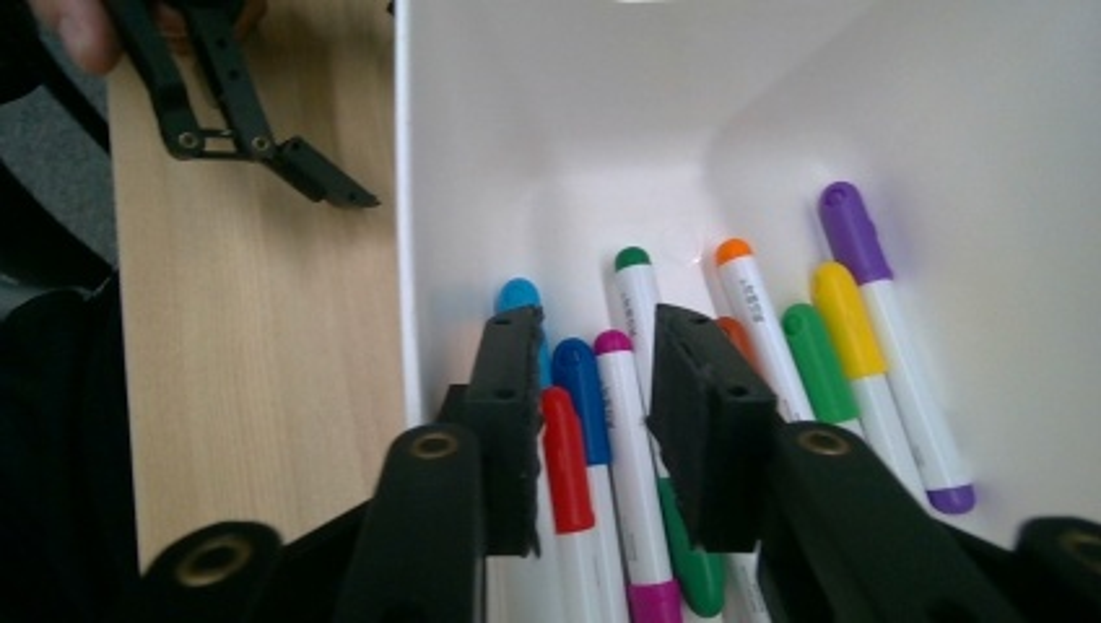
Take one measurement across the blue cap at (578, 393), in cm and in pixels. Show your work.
True size ≈ 4.6 cm
Edges: (569, 338), (590, 464)
Size in the image = √((590 − 569)² + (464 − 338)²) = 128 px
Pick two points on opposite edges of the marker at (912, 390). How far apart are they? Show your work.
True size ≈ 13.0 cm
Edges: (832, 184), (960, 513)
Size in the image = √((960 − 832)² + (513 − 184)²) = 353 px
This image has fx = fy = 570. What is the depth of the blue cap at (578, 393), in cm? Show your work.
Depth = focal length × true size ÷ size in the image = 570 × 4.6 ÷ 128 = 20.5 cm
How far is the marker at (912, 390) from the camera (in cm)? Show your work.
Depth = focal length × true size ÷ size in the image = 570 × 13.0 ÷ 353 = 21.0 cm
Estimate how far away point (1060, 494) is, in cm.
17.6
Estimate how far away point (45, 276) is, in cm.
35.5
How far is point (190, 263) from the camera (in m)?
0.23
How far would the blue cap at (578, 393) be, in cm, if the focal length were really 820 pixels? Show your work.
Depth = focal length × true size ÷ size in the image = 820 × 4.6 ÷ 128 = 29.5 cm
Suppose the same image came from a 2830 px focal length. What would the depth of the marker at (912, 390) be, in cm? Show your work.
Depth = focal length × true size ÷ size in the image = 2830 × 13.0 ÷ 353 = 104.2 cm
